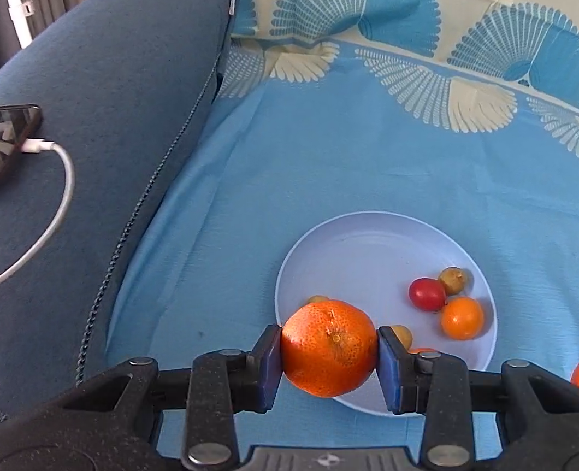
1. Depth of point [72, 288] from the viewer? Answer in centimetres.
26.7
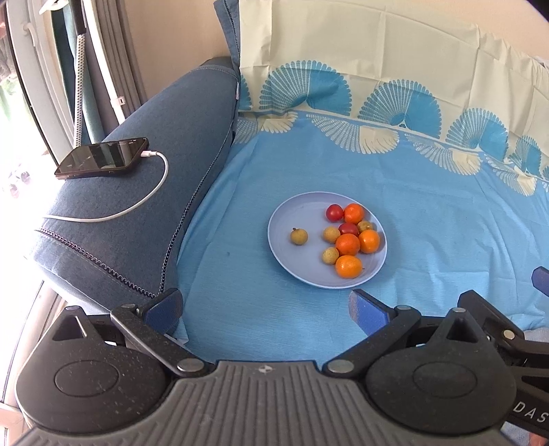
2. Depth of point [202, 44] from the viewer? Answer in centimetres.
71.9
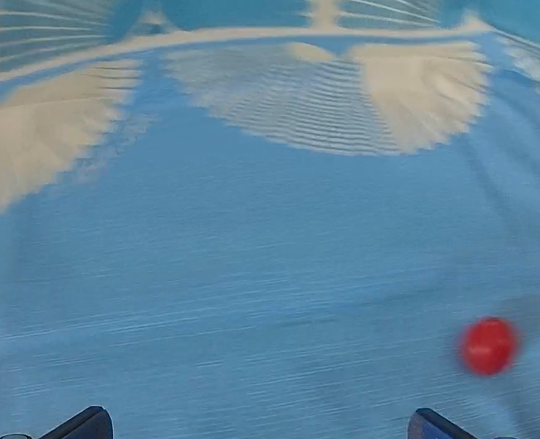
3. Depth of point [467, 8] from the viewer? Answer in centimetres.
38.2
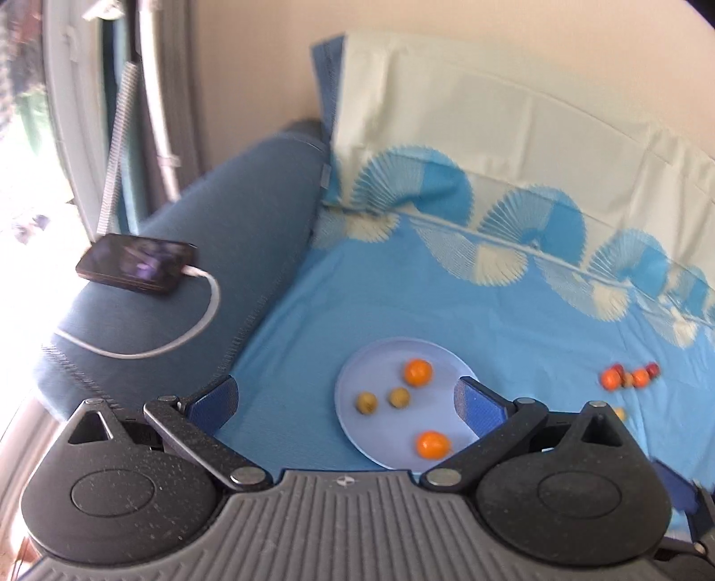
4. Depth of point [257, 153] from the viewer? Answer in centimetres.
59.5
